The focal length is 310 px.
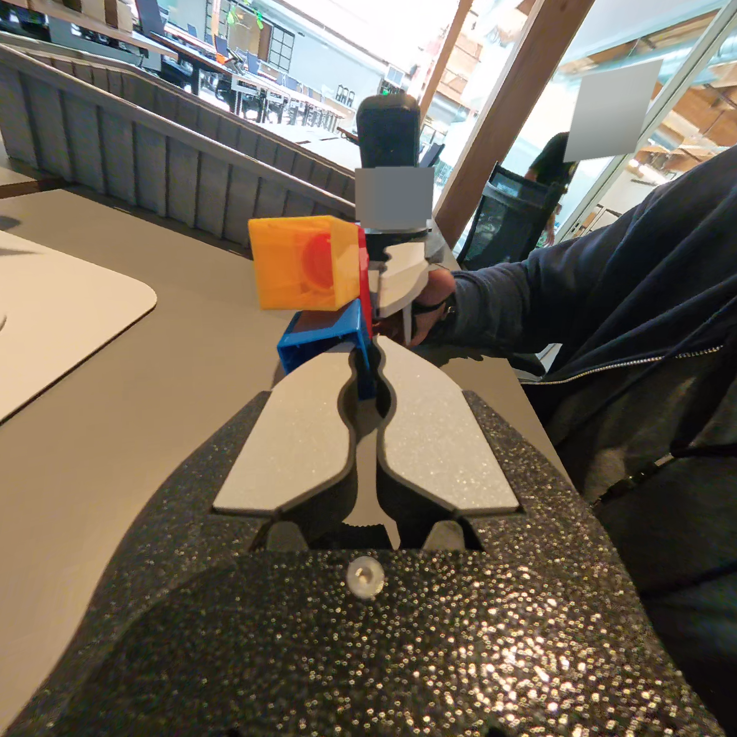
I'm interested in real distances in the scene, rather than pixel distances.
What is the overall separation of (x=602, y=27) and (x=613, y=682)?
5.12 metres

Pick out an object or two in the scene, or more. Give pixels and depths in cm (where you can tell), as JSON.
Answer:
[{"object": "blue block", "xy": [319, 339]}, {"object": "red block", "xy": [362, 271]}, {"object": "grey table", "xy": [119, 399], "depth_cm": 18.6}, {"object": "white mat", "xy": [60, 303], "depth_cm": 21.6}, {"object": "grey padded divider", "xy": [159, 159], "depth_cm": 33.6}, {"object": "yellow block", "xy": [295, 267], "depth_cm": 11.1}]

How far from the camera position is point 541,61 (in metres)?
1.29

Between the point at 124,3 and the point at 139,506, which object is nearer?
the point at 139,506

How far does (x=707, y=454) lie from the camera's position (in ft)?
0.79

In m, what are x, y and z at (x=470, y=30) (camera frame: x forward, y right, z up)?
(4.654, 1.528, 5.081)

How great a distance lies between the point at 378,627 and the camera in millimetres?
44

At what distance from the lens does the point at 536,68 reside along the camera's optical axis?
1.30m

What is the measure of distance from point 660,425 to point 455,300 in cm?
22.5

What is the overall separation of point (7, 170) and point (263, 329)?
320mm

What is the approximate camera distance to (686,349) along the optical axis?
266 mm

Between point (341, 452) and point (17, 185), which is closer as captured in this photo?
point (341, 452)

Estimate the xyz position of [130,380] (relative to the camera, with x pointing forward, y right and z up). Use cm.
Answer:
(19.8, -15.2, -0.8)

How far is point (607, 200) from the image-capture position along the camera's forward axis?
3.60 meters

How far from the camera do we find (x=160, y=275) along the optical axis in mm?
290

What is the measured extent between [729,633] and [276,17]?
720.1cm

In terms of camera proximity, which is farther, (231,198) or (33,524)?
(231,198)

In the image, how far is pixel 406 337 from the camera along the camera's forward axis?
0.21 meters
